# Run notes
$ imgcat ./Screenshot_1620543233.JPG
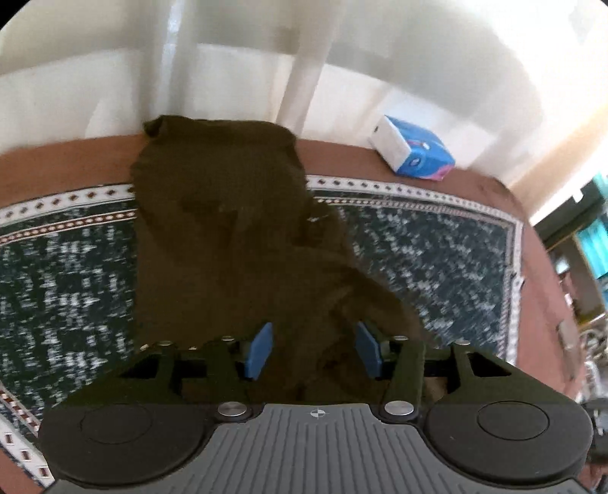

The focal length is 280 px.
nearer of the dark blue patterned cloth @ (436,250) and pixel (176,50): pixel (176,50)
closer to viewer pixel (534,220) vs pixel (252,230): pixel (252,230)
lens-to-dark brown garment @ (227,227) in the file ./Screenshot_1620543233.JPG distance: 0.24 metres
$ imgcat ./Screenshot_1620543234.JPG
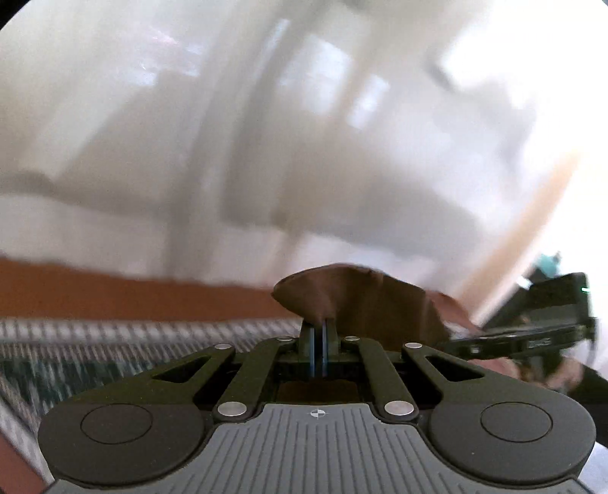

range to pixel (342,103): 0.34 metres
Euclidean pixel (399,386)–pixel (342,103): 0.37 metres
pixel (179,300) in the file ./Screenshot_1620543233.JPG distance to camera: 0.19 metres
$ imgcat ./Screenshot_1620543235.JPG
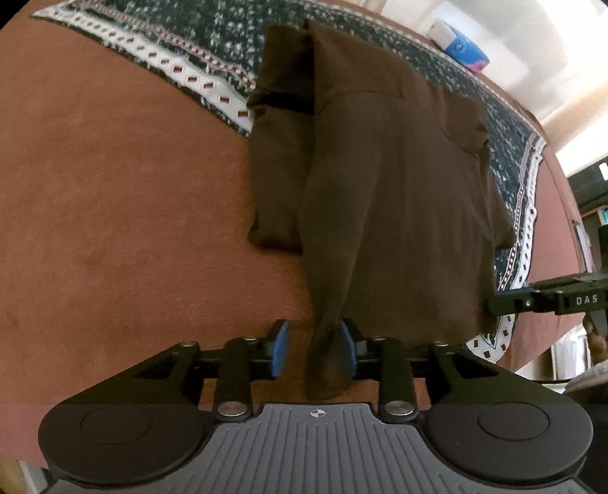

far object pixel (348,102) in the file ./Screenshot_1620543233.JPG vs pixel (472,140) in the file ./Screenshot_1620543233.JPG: pixel (472,140) in the file ./Screenshot_1620543233.JPG
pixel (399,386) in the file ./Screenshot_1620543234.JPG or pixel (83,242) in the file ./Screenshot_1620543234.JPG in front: pixel (399,386) in the file ./Screenshot_1620543234.JPG
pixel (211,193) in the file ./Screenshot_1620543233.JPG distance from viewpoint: 0.25 metres
